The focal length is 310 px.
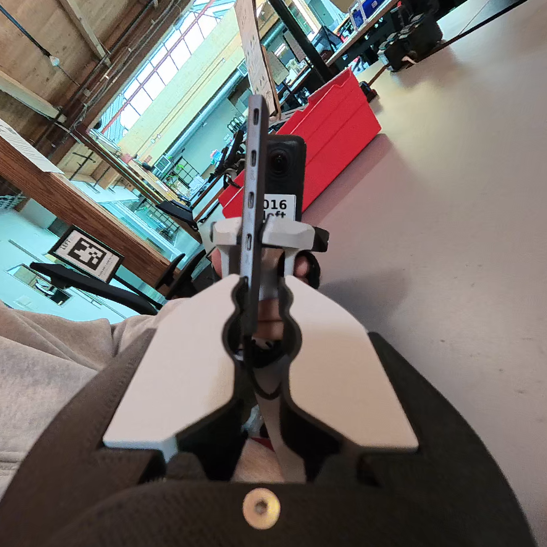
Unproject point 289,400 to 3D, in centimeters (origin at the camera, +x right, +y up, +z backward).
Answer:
(0.4, -3.1, -7.2)

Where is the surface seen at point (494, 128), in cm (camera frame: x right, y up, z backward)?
(19.7, 12.8, -29.4)

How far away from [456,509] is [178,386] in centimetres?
6.1

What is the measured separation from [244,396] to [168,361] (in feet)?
0.619

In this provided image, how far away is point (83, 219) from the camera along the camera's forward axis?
1.764 metres

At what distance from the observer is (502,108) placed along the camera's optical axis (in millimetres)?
309

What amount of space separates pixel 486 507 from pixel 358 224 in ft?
1.071

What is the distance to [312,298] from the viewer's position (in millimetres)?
113

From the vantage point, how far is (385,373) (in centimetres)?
8.1

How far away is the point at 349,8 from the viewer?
2.454 meters

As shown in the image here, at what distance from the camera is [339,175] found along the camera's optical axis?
52.6cm

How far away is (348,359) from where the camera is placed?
8.5 centimetres

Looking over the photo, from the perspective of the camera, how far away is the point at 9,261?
165.35 inches

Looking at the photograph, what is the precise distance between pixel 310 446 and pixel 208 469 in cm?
15.8

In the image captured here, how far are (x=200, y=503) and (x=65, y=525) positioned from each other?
0.075 ft

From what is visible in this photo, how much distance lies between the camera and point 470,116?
0.344 meters

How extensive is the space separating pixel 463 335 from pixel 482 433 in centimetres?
5.5

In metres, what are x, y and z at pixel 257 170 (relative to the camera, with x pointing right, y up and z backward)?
(-0.008, 0.051, -0.158)
